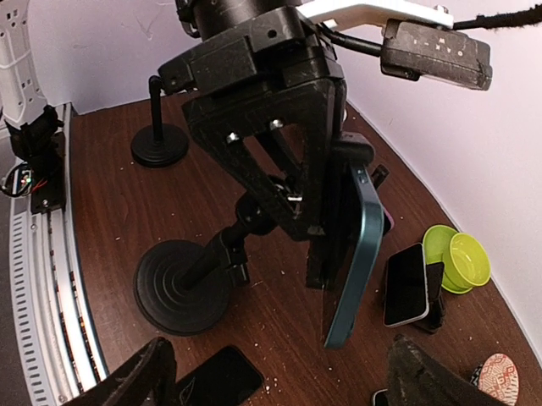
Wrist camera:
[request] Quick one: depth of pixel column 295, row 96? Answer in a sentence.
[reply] Along the camera's viewing axis, pixel column 295, row 96 is 10.4 cm out.
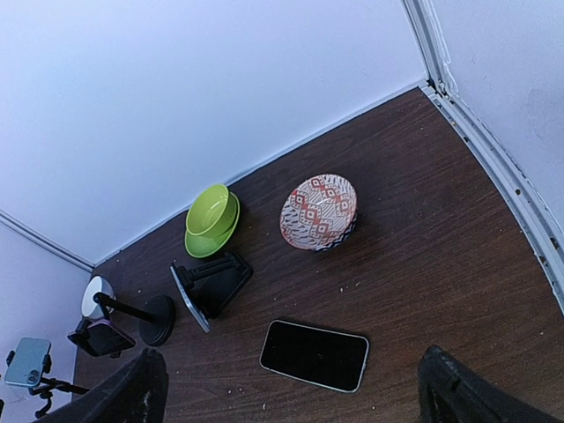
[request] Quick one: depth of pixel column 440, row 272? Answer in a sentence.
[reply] Along the camera's viewing axis, pixel column 440, row 272 is 32.5 cm out.
